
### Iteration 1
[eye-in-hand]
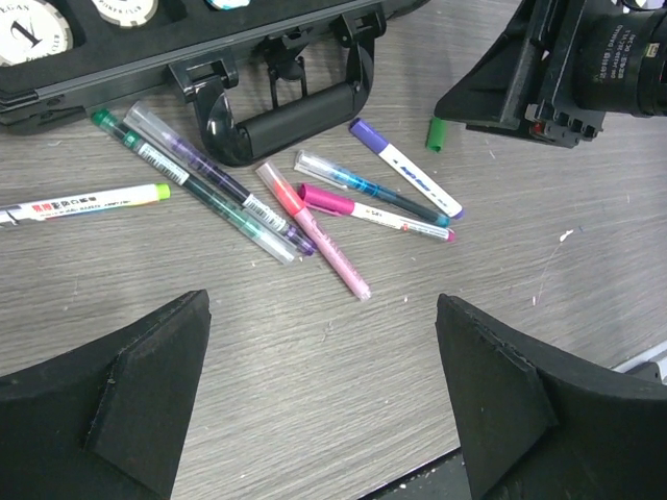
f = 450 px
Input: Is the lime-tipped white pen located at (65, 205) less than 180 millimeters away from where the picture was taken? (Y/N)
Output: N
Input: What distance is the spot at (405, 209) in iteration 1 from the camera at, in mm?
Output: 353 millimeters
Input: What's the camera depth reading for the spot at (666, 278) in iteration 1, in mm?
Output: 573 millimeters

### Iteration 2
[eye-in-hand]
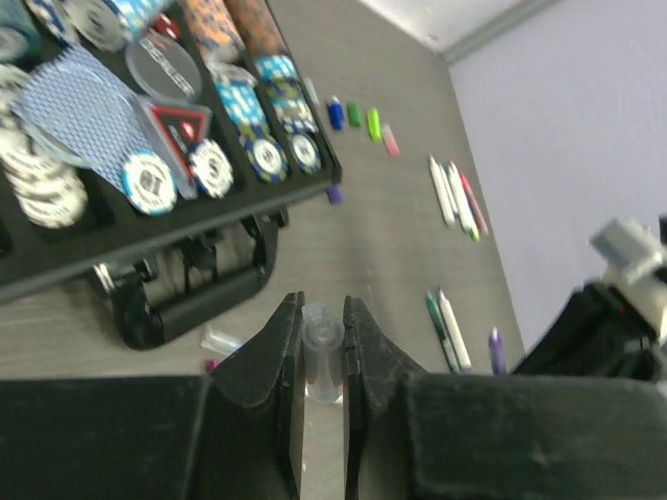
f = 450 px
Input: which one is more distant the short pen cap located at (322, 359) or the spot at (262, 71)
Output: the spot at (262, 71)
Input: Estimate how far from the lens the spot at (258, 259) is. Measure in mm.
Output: 353 millimeters
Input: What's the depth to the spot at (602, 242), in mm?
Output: 287 millimeters
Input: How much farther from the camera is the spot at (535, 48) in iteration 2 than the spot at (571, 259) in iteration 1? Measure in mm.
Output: 304 millimeters
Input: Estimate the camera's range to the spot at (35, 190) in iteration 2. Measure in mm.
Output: 236 millimeters
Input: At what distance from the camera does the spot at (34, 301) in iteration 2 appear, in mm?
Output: 254 millimeters
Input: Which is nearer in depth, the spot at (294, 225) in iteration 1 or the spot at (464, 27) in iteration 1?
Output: the spot at (294, 225) in iteration 1
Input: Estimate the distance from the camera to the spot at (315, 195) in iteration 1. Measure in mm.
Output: 307 millimeters
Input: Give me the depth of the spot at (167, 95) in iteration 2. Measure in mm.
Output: 292 millimeters
